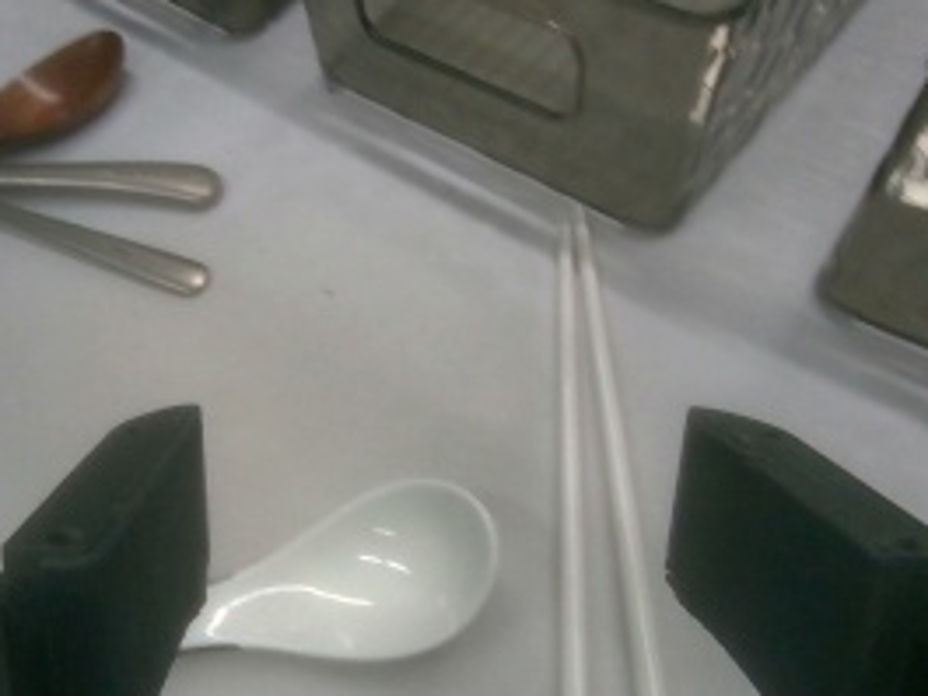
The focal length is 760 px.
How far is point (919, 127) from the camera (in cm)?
16.4
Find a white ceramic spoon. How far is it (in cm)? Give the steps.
Position in the image: (365, 575)
Edge pixels: (239, 650), (493, 523)
Size in pixels = sqrt((493 - 239)^2 + (650 - 523)^2) = 284 px
Actual size ≈ 7.0 cm
Depth = focal length * actual size / size in pixels = 760 * 7.0 / 284 = 18.7 cm
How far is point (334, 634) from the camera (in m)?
0.185
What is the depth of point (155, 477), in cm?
8.1
